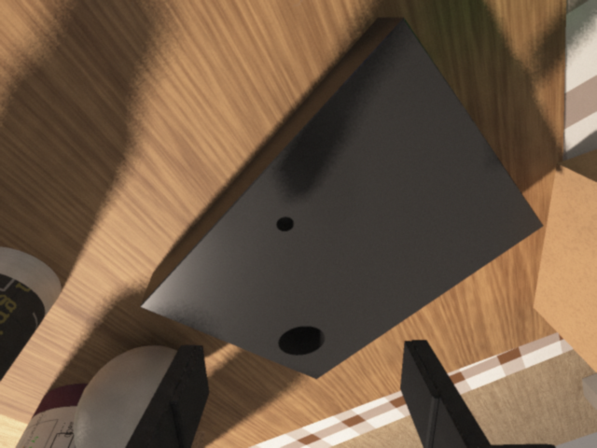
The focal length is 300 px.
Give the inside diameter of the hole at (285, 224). 0.7 cm
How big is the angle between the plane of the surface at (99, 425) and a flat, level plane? 52 deg
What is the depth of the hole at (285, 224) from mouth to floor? 0.5 cm
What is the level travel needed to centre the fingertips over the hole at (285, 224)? 2.6 cm
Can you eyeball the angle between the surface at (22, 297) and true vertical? 0 deg
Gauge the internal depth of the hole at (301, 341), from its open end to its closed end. 1.6 cm
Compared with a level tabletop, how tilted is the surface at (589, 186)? 90 deg
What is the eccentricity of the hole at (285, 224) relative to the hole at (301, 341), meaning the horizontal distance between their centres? 8.1 cm
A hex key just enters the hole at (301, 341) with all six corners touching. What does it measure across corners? 2.7 cm
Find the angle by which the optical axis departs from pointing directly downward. 35 deg
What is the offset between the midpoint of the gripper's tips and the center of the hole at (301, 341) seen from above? 5.5 cm
